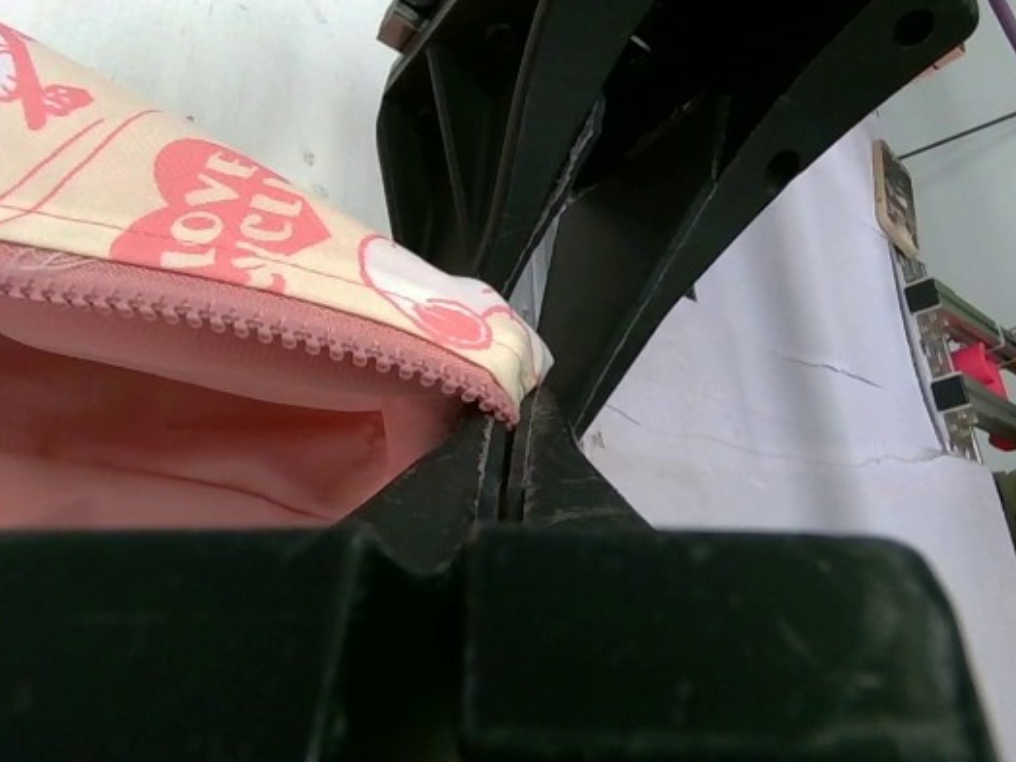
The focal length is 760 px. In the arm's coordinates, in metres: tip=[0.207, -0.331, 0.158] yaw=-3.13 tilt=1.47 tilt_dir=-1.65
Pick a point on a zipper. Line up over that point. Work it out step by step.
Zipper: at (0, 270)
Where the gripper would land: (222, 551)
Gap right in the image ≈ -0.087 m
Gap up in the image ≈ -0.005 m (measured parallel to the ground, though from here the point appears above the landing spot)
Image right, in the arm's axes = (cos(yaw), sin(yaw)) = (cos(-3.13), sin(-3.13)) = (-1.000, -0.012)
Image up, in the arm's axes = (-sin(yaw), cos(yaw)) = (0.012, -1.000)
Move = gap right × image right + gap up × image up = -0.087 × (-1.000, -0.012) + (-0.005) × (0.012, -1.000) = (0.087, 0.006) m
New position = tip + move = (0.207, -0.331) + (0.087, 0.006) = (0.294, -0.325) m
Distance to move = √(0.087² + 0.006²) = 0.087 m
Lined up already (within 0.02 m)? 0.087 ≥ 0.02, so no
